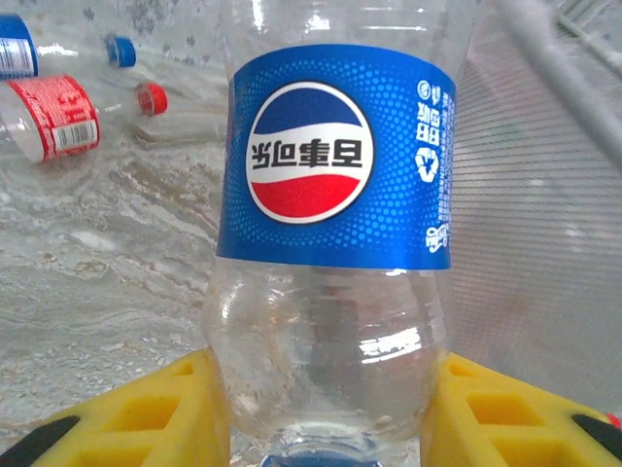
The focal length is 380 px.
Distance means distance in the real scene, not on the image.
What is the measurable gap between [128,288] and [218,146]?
0.200 meters

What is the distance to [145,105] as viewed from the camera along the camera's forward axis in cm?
37.4

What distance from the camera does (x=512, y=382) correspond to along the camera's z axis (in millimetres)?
73

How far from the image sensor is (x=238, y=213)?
7.7cm

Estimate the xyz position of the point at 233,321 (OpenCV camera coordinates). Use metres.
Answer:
(-0.016, 0.017, 0.076)

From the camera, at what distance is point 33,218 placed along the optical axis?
0.292 metres

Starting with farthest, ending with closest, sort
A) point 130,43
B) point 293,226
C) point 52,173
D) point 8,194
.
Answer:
point 130,43 > point 52,173 > point 8,194 > point 293,226

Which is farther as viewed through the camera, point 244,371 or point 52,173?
point 52,173

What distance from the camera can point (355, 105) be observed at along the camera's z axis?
6.9cm

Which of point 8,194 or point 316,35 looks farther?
point 8,194

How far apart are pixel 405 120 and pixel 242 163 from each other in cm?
3.3

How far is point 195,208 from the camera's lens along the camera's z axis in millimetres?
372

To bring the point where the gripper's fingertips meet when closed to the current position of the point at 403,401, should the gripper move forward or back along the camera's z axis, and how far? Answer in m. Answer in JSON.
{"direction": "back", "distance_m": 0.018}

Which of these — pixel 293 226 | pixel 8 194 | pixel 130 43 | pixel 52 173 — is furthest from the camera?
pixel 130 43

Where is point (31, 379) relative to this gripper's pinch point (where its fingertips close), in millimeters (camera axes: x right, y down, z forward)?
(-181, 57, 145)

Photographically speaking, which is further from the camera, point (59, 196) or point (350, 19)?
point (59, 196)

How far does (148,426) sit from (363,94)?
7.3cm

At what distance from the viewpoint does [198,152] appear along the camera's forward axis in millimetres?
415

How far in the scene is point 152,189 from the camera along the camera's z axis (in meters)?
0.360

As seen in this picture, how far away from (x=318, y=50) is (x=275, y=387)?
0.064 m

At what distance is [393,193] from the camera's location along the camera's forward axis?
2.75 inches

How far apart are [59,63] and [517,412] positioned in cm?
44.8

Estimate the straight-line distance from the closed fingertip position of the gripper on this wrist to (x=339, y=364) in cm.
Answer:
2.3

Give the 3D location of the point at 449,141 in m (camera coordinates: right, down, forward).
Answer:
(0.029, -0.020, 0.081)

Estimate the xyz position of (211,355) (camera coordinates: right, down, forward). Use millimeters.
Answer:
(-24, 28, 87)

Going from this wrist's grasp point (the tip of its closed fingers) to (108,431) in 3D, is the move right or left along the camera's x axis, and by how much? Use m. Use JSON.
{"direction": "left", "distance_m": 0.035}
